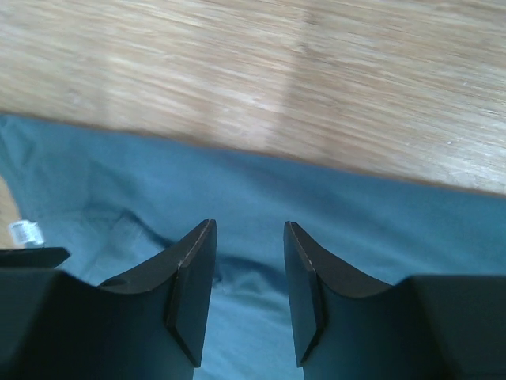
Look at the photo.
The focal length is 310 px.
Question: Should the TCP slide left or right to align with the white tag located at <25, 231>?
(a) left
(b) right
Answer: a

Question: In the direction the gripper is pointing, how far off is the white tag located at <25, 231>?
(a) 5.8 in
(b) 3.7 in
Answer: b

